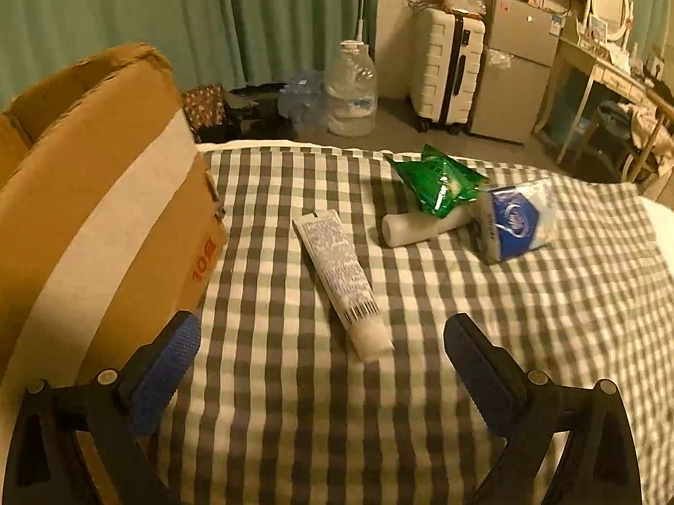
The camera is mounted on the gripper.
<question>Ranking the objects by how close they appear to the image's bottom edge, closest first, does the white tube @ [321, 231] rank above the white bottle @ [350, 79]?</question>
<answer>yes</answer>
<question>A snug case is made for the white tube @ [321, 231] and another for the white bottle @ [350, 79]. Which case should the gripper reach for to store the white bottle @ [350, 79], the smaller box or the bigger box?</question>
<answer>the bigger box</answer>
<question>Does the white bottle @ [350, 79] fall short of being as far from the camera as the white tube @ [321, 231]?</question>
<answer>no</answer>
